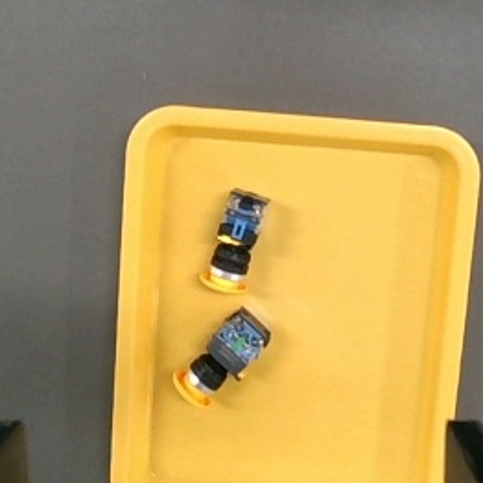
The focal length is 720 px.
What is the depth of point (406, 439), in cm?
57.8
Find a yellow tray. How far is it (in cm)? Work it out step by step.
Location: (319, 448)
Edges: (119, 313), (462, 342)
Apparent size = √((462 − 119)² + (342 − 313)²) = 344 px
True size ≈ 26.5 cm
Depth = focal length × true size / apparent size = 720 × 26.5 / 344 = 55.5 cm
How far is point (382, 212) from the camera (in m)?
0.561
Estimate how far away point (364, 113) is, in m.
0.556
